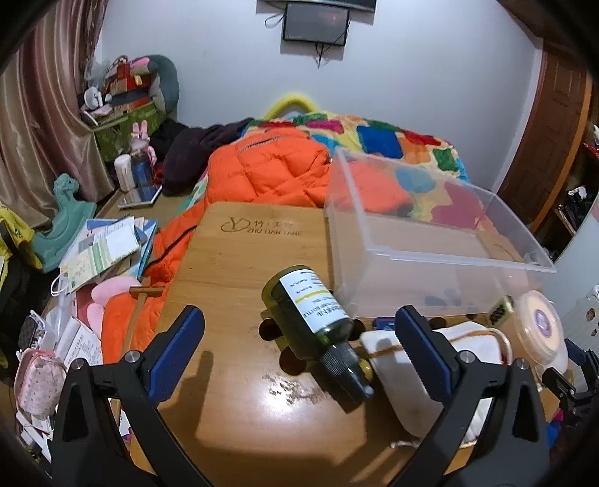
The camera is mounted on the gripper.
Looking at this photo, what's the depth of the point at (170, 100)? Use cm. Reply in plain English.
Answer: The point at (170, 100) appears at a camera distance of 117.6 cm.
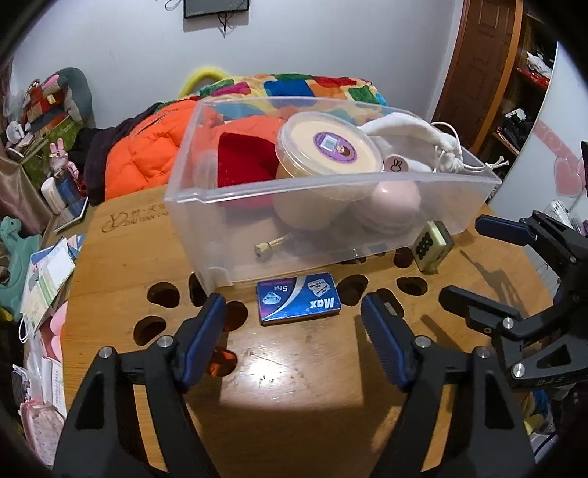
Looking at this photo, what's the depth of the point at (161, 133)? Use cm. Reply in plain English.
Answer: The point at (161, 133) appears at a camera distance of 26.6 cm.
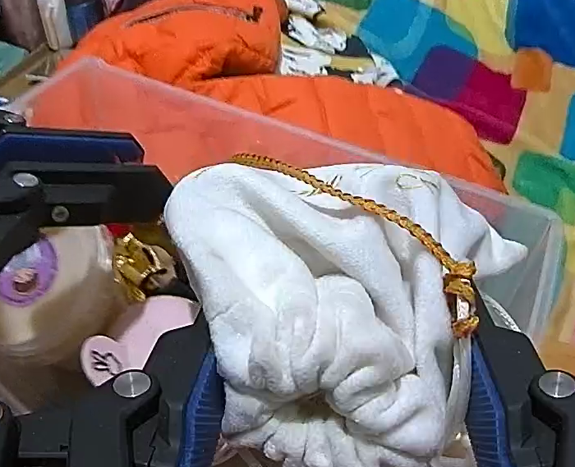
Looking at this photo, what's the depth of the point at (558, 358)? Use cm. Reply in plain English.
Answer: The point at (558, 358) appears at a camera distance of 21.7 cm.
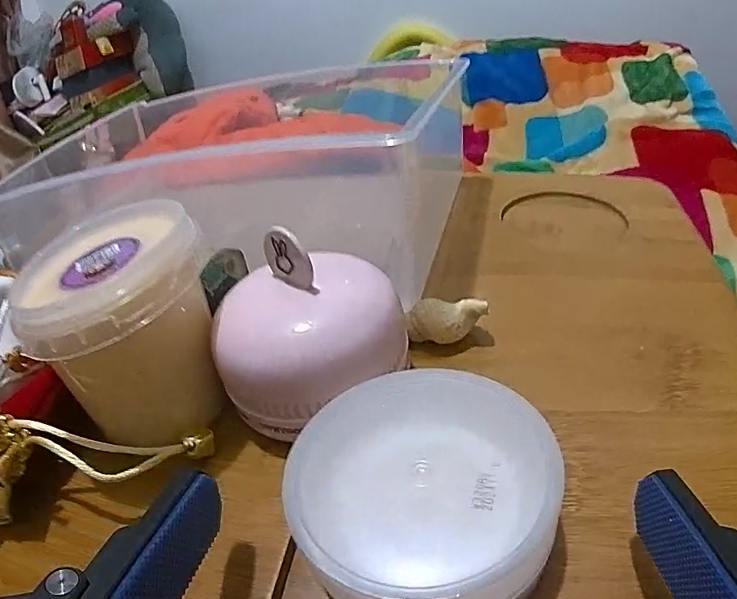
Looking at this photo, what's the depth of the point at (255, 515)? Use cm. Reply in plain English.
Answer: The point at (255, 515) appears at a camera distance of 13.1 cm.
